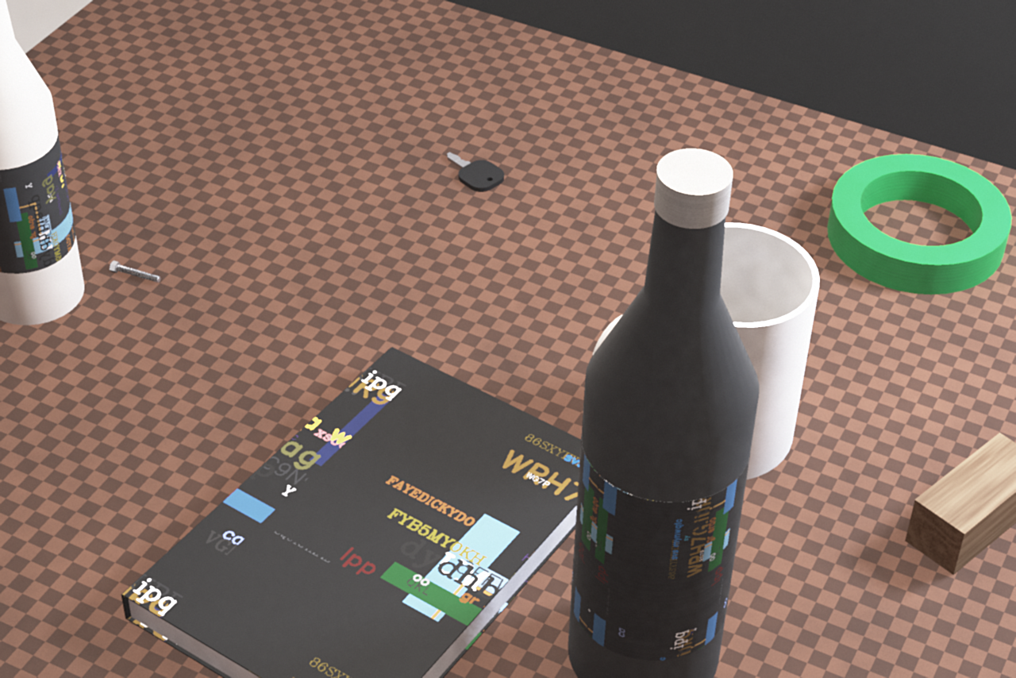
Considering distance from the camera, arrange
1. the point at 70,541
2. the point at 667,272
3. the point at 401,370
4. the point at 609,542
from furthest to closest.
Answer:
the point at 401,370 → the point at 70,541 → the point at 609,542 → the point at 667,272

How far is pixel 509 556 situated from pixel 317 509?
105mm

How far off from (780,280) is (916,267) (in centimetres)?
15.1

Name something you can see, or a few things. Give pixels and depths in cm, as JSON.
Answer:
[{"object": "key", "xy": [478, 173], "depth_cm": 123.4}, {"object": "book", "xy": [370, 536], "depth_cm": 97.8}]

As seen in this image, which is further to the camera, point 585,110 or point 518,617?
point 585,110

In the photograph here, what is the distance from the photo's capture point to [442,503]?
995 mm

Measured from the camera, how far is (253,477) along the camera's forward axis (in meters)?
1.01

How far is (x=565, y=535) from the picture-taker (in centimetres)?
100.6

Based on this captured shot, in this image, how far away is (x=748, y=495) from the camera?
1.03m

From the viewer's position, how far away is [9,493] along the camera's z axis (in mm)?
1022

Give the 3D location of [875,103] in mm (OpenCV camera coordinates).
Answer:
(299, -192, 1544)

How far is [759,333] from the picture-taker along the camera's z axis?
96.5 cm

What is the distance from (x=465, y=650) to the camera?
0.95 metres

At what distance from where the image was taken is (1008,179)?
1.25 meters

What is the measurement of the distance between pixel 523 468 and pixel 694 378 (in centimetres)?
24.3

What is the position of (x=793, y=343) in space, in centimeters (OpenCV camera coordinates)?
(14.8, 0.2, 98.3)

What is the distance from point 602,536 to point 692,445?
0.260ft

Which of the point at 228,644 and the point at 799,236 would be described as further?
the point at 799,236
